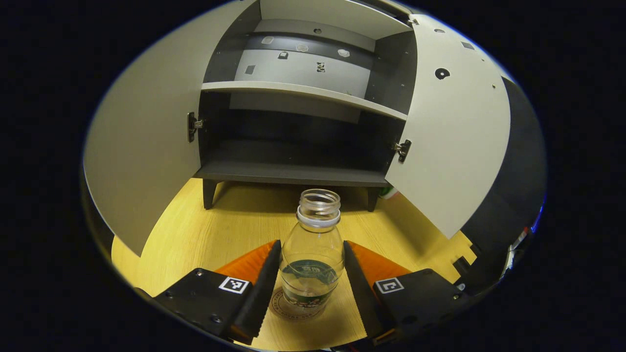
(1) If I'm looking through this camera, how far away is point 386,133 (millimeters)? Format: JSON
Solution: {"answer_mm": 374}
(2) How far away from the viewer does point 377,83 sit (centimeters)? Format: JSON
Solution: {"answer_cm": 41}
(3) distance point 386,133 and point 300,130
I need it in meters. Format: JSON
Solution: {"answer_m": 0.30}
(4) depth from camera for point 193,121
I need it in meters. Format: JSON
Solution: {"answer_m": 0.20}
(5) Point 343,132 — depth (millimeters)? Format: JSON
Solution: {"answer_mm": 563}
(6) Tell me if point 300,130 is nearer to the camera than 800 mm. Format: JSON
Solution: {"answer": true}
